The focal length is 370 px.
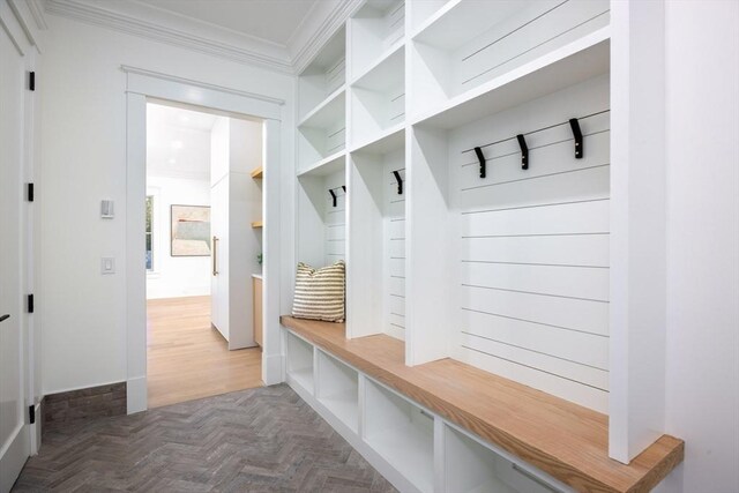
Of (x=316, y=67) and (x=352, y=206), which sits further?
(x=316, y=67)

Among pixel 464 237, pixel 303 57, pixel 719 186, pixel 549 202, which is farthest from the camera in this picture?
pixel 303 57

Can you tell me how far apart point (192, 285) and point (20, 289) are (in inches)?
275

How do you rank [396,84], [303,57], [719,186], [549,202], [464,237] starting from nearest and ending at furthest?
[719,186], [549,202], [464,237], [396,84], [303,57]

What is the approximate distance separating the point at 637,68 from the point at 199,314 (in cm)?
657

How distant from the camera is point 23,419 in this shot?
1922 millimetres

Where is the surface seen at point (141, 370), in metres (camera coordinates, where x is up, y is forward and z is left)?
(-0.85, 2.56, 1.57)

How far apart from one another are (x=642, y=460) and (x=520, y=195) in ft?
3.23

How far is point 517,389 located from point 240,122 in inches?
158

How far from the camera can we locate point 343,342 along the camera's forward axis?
221 cm

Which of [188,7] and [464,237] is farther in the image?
[188,7]

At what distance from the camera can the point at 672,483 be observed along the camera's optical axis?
1.07 meters

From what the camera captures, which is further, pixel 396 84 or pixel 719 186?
pixel 396 84

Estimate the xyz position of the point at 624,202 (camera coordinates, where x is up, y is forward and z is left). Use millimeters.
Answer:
(115, 971, -667)

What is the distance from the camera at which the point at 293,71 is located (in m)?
3.12

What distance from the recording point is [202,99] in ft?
9.10

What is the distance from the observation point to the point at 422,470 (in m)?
1.72

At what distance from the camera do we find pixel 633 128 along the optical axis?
38.8 inches

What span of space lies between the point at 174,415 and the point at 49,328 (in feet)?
3.08

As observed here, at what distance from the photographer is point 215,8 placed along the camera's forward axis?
98.2 inches

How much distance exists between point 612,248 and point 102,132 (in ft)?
9.57

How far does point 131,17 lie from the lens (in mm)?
2494

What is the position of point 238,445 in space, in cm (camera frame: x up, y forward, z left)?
(-113, 212, 75)
